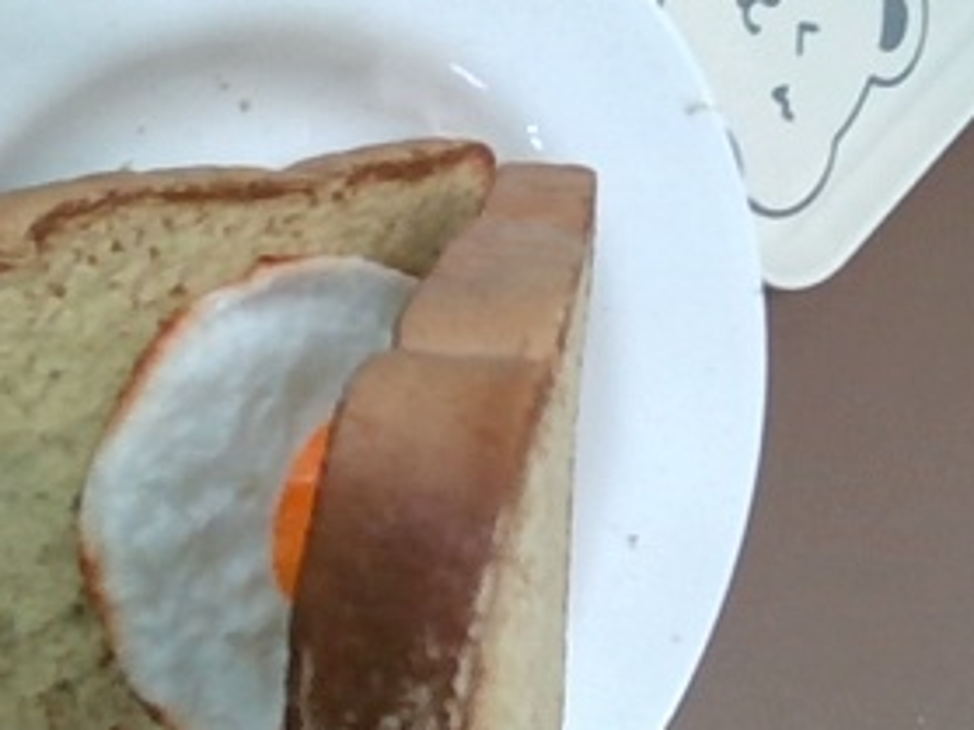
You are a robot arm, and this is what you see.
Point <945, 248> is 0.0cm above the work surface.
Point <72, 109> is 1.6cm above the work surface.
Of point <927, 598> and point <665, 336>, point <927, 598> is lower.
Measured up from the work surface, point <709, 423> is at 2.7cm.
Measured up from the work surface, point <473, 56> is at 2.0cm.
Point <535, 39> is 2.5cm above the work surface.
